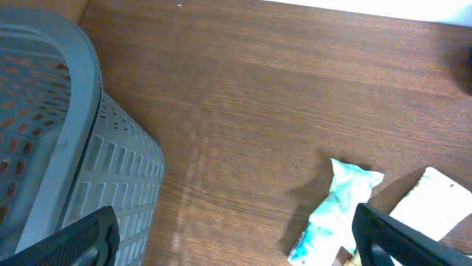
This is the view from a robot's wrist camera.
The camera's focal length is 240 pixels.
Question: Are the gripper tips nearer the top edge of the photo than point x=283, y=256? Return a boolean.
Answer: True.

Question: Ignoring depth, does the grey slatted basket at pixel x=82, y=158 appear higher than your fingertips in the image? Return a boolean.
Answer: True.

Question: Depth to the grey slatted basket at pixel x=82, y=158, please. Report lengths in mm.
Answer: ~153 millimetres.

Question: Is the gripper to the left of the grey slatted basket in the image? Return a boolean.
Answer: False

